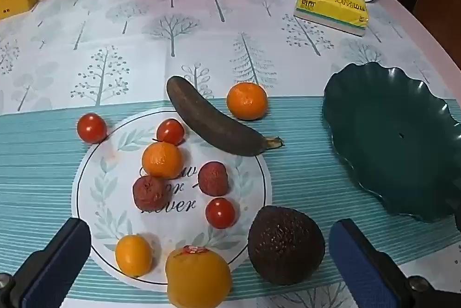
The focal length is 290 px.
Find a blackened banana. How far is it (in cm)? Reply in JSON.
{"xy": [218, 123], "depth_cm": 28.7}
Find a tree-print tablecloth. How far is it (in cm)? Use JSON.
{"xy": [208, 21], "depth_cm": 45.6}
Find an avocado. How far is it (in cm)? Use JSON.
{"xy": [285, 245], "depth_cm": 19.1}
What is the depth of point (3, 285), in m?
0.061
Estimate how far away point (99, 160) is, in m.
0.297
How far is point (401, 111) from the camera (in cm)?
33.4
